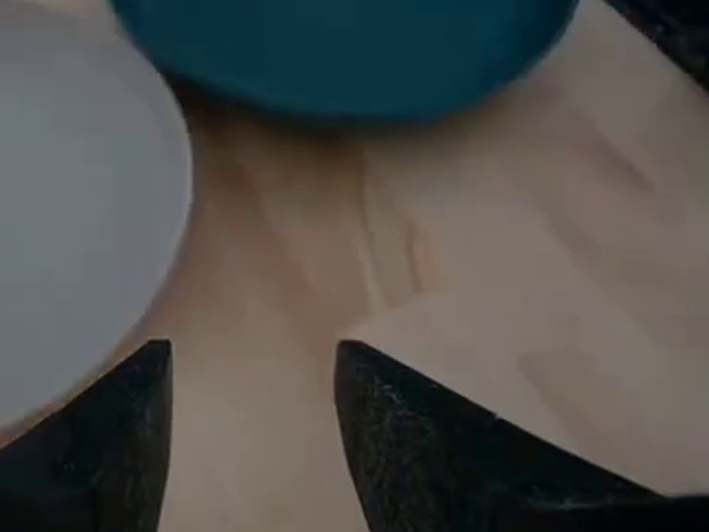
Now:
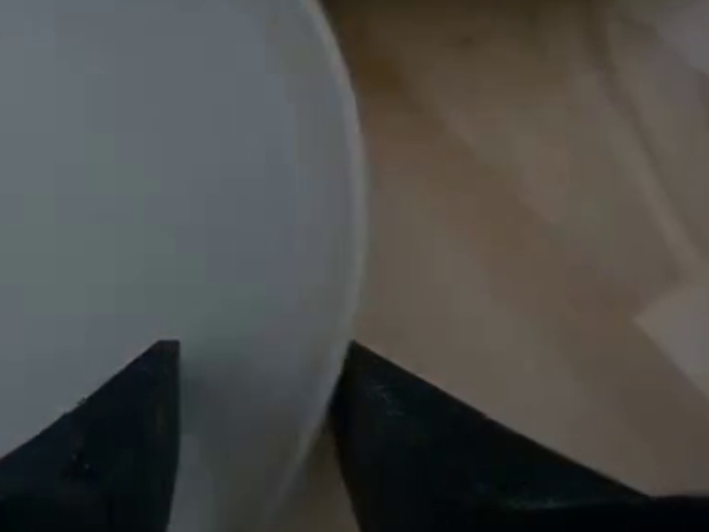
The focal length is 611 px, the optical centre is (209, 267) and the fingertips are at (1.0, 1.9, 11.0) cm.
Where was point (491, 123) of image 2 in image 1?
[290, 221]
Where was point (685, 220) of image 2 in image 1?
[380, 287]
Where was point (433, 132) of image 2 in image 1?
[260, 223]
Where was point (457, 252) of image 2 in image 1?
[258, 286]
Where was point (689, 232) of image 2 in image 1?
[381, 293]
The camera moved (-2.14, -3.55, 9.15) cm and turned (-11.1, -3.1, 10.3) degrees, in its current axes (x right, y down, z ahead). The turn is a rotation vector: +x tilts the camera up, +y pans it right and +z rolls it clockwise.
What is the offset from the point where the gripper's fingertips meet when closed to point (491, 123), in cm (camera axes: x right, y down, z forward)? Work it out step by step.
Same point in image 1: (290, 221)
Lens distortion: small
With the camera's turn undone = (290, 221) rotated by (11.1, 3.1, -10.3) degrees = (307, 81)
Shift in x = 307 - 491 = -184 px
Pixels from centre = 307 - 209 = 98 px
Depth = (focal length * move right - pixels from centre * move ahead) / shift = (611 * (-2.14) - 98 * 9.15) / (-184) = (-1307.54 - 896.7) / (-184) = -2204.24 / (-184) = 12.0 cm
Right of the camera = (x - centre x) * depth / focal length = (491 - 209) * 12.0 / 611 = 5.5 cm
Down from the camera = (y - centre y) * depth / focal length = (123 - 267) * 12.0 / 611 = -2.8 cm
Offset = (right, down, depth) - fingertips = (5.5, -2.8, 12.0) - (1.0, 1.9, 11.0) = (4.5, -4.7, 1.0) cm
If I closed now, would that point be between the fingertips? no
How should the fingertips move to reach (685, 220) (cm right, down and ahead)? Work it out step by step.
Same point in image 1: (380, 287)
Lens distortion: small
With the camera's turn undone = (380, 287) rotated by (11.1, 3.1, -10.3) degrees = (410, 132)
Shift in x = 410 - 685 = -275 px
Pixels from centre = 410 - 209 = 201 px
Depth = (focal length * move right - pixels from centre * move ahead) / shift = (611 * (-2.14) - 201 * 9.15) / (-275) = (-1307.54 - 1839.15) / (-275) = -3146.69 / (-275) = 11.4 cm
Right of the camera = (x - centre x) * depth / focal length = (685 - 209) * 11.4 / 611 = 8.9 cm
Down from the camera = (y - centre y) * depth / focal length = (220 - 267) * 11.4 / 611 = -0.9 cm
Offset = (right, down, depth) - fingertips = (8.9, -0.9, 11.4) - (1.0, 1.9, 11.0) = (7.9, -2.8, 0.4) cm
If I closed now, would that point be between the fingertips? no
